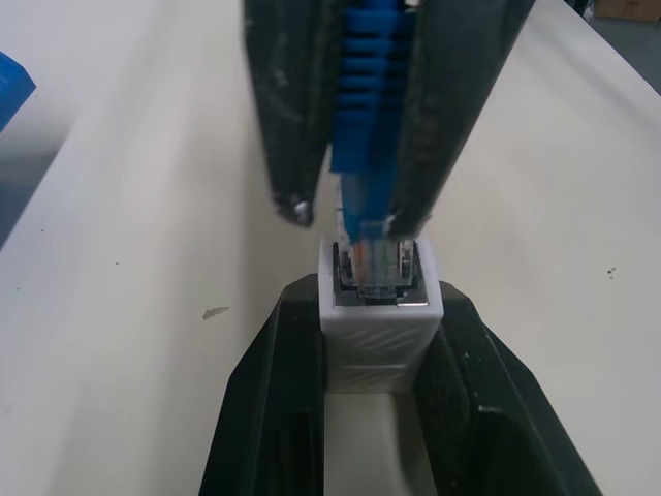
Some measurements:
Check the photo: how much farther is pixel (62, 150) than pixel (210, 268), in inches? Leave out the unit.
1.6
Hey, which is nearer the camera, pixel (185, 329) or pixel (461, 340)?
pixel (461, 340)
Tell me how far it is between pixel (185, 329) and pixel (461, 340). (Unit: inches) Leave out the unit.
2.9
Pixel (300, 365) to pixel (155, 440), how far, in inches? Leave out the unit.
2.1
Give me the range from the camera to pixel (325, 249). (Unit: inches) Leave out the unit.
3.0
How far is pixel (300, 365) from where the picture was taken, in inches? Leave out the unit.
2.4
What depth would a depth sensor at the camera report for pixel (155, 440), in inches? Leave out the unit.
3.6
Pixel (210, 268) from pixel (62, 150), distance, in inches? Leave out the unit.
3.7
